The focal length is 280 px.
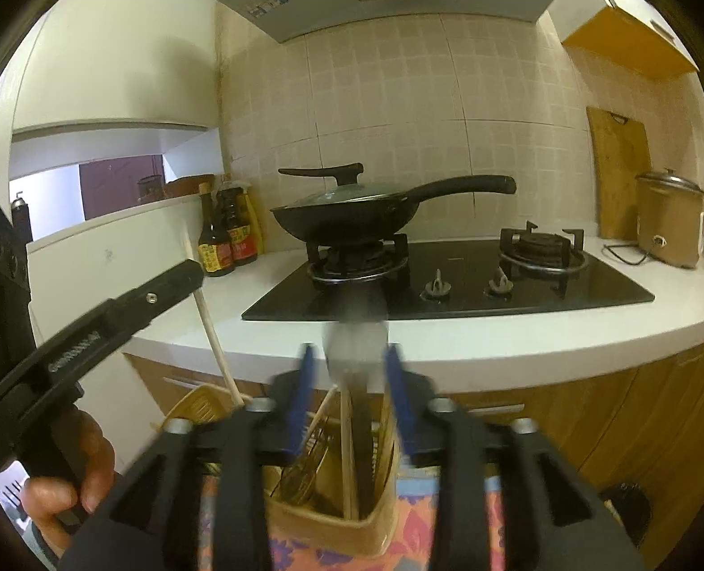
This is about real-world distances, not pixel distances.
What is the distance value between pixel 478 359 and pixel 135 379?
0.70 metres

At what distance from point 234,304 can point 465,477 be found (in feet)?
1.70

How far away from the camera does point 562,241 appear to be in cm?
41.4

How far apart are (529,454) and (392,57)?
0.93 m

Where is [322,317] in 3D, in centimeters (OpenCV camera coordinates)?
(-4.3, 4.6, 39.8)

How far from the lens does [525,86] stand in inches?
21.61

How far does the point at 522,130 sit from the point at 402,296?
0.68 metres

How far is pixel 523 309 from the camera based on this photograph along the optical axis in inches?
12.82

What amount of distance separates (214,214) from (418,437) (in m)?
0.80

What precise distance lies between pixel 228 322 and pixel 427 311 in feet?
1.05

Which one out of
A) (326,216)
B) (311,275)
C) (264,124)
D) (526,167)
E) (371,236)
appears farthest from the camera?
(264,124)

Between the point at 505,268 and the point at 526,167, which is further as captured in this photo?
the point at 526,167

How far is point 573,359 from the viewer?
0.772 ft

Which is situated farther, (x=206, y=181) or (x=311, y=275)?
(x=206, y=181)

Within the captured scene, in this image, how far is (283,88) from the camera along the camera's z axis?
717mm

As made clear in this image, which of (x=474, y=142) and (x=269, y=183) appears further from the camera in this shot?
(x=269, y=183)

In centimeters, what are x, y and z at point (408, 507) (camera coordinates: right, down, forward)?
(5.7, 22.6, 20.8)

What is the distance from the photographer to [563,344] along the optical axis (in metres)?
0.24

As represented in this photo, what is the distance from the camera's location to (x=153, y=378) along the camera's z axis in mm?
468

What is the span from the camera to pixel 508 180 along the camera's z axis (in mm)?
292

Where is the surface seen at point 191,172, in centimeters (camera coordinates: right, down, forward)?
(-61.5, -43.4, 86.3)

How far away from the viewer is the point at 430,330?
1.078 ft

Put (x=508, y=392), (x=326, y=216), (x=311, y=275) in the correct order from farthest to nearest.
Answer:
(x=311, y=275) → (x=326, y=216) → (x=508, y=392)
